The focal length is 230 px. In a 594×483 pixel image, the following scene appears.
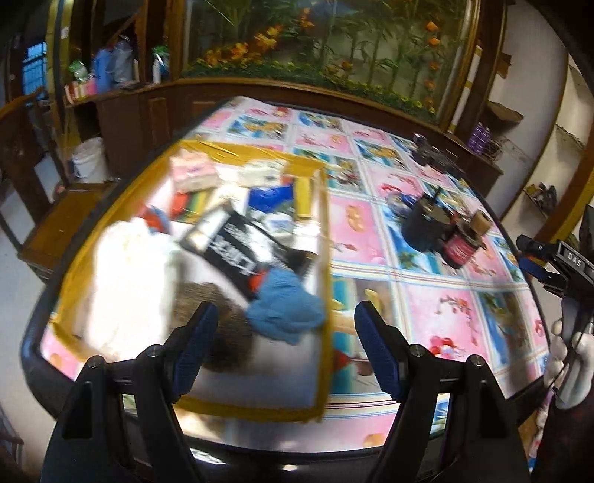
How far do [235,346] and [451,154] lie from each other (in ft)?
5.546

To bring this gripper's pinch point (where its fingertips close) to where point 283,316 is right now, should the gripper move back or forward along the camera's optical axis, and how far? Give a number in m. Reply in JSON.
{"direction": "forward", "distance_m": 0.022}

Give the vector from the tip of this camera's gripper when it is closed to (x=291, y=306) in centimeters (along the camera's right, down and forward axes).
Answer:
(0.4, 0.7, 2.0)

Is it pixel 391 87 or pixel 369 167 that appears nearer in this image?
pixel 369 167

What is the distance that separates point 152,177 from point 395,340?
1.024ft

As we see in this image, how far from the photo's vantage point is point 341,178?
1.235 ft

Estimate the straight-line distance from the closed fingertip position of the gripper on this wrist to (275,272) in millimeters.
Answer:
36

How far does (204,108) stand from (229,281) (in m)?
1.393

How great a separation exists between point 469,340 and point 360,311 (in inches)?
8.91

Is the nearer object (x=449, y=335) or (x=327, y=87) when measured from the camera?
(x=449, y=335)

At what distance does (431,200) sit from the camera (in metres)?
0.262

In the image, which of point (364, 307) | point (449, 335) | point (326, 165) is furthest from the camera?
point (326, 165)

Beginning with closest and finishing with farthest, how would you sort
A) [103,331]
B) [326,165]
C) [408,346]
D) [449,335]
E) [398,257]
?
[408,346], [103,331], [449,335], [398,257], [326,165]

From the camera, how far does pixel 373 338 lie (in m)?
0.087

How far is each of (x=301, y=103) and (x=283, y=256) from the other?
1269mm

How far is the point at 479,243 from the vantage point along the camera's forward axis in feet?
0.783

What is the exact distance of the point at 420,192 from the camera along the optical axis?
40.1 centimetres

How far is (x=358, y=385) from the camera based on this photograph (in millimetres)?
161

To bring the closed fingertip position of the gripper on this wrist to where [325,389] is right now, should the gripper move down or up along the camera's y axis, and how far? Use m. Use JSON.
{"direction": "down", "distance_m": 0.062}

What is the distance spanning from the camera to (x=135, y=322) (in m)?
0.147

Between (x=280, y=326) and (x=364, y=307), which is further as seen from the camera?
(x=280, y=326)

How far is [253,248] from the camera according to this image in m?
0.189

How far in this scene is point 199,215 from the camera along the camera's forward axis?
0.240m

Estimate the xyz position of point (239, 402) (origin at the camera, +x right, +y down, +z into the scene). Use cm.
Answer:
(-3.5, 11.9, 14.0)

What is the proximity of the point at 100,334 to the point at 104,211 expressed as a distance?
7.39 inches

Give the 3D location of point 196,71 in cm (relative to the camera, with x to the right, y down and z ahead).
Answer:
(-55.4, -107.1, 104.8)

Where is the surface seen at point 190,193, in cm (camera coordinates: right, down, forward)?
(-11.6, -6.1, 25.7)
